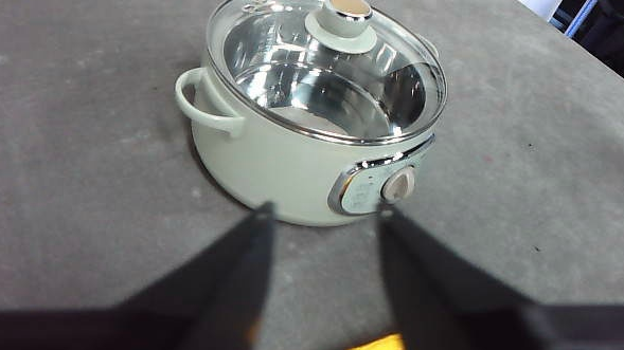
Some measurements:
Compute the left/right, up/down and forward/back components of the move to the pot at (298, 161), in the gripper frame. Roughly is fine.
left: 2 cm, then down: 10 cm, then forward: 24 cm
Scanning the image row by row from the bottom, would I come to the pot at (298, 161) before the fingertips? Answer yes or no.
no
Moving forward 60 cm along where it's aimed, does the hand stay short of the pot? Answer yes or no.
no
